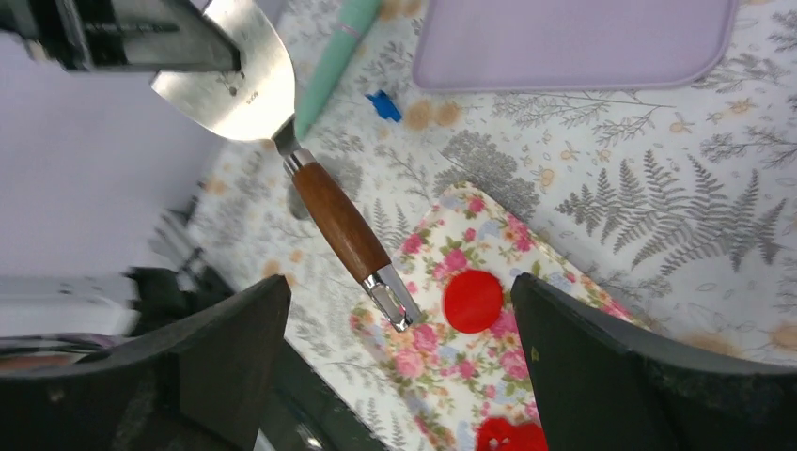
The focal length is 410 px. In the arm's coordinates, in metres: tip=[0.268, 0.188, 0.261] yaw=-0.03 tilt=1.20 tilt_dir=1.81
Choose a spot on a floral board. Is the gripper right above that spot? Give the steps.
Floral board: at (458, 373)
Spot straight below the gripper: (566, 309)
Offset right in the image ~ -0.105 m
Offset up in the image ~ -0.057 m
Image right, in the arm's axes = (cos(yaw), sin(yaw)) = (cos(-0.03), sin(-0.03)) = (1.000, -0.030)
Image up, in the arm's axes = (-sin(yaw), cos(yaw)) = (0.030, 1.000)
Move = offset right * image right + offset up * image up = -0.105 * (1.000, -0.030) + (-0.057) * (0.030, 1.000) = (-0.107, -0.054) m
New position = tip + move = (0.268, 0.188) + (-0.107, -0.054) = (0.161, 0.134) m
Distance to move = sqrt((-0.107)**2 + (-0.054)**2) = 0.120 m
Lined up (within 0.02 m)? 0.120 >= 0.02, so no
